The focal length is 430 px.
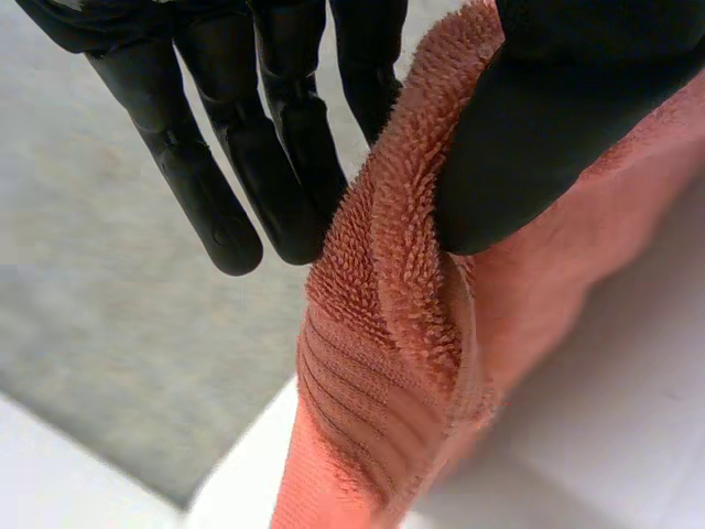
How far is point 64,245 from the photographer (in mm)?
583

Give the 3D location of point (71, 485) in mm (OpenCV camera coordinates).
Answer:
(-343, 264, 520)

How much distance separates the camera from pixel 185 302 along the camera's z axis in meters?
0.638

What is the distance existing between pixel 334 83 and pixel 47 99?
0.403 m

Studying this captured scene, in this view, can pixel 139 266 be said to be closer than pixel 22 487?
No

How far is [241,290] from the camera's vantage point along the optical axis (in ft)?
2.181

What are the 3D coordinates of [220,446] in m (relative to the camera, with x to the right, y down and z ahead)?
(-0.205, 0.276, 0.665)

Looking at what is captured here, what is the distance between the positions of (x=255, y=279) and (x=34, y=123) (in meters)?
0.355

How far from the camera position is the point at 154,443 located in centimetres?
63.4

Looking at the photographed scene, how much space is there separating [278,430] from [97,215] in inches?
15.26

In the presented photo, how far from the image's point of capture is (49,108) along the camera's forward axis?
0.570m

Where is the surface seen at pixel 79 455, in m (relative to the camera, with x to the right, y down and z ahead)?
(-0.367, 0.252, 0.574)

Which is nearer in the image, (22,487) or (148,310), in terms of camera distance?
(22,487)

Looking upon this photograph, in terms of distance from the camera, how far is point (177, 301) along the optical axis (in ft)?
2.083

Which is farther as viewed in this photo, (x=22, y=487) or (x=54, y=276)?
(x=54, y=276)

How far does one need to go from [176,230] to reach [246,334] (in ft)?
0.612

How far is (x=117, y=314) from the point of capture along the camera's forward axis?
60.9 cm

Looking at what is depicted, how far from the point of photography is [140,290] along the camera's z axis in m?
0.617

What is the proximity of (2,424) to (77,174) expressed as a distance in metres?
0.328

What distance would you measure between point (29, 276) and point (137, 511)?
34.4 cm

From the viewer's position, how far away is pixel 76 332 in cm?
59.4
